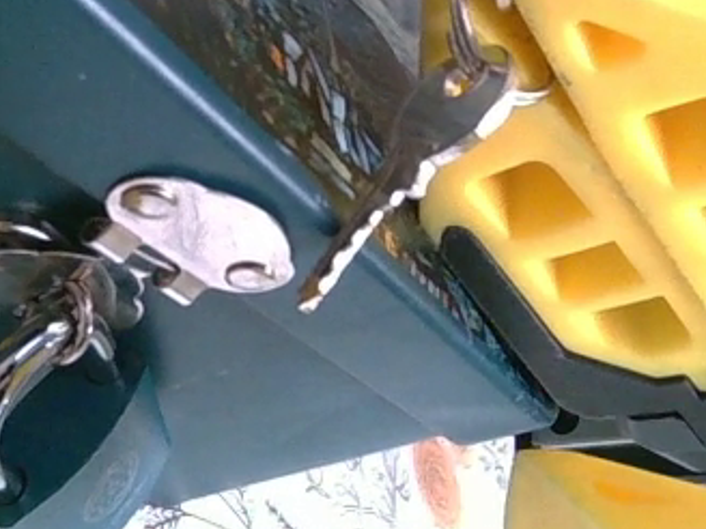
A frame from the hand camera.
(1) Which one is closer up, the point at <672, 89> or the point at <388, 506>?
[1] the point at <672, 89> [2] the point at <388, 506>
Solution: 1
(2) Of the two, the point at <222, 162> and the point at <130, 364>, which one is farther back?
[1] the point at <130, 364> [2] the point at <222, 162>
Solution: 1
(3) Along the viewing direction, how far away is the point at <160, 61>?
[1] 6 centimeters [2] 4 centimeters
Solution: 1
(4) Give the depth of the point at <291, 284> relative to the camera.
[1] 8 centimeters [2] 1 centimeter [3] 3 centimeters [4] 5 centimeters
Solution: 1
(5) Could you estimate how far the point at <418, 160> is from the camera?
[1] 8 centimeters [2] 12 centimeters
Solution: 1
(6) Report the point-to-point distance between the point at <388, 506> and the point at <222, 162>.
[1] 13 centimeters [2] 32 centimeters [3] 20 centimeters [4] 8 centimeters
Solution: 3
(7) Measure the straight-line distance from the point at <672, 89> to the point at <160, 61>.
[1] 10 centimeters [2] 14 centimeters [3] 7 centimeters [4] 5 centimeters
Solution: 4
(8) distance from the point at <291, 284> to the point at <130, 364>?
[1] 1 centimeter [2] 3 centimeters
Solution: 2
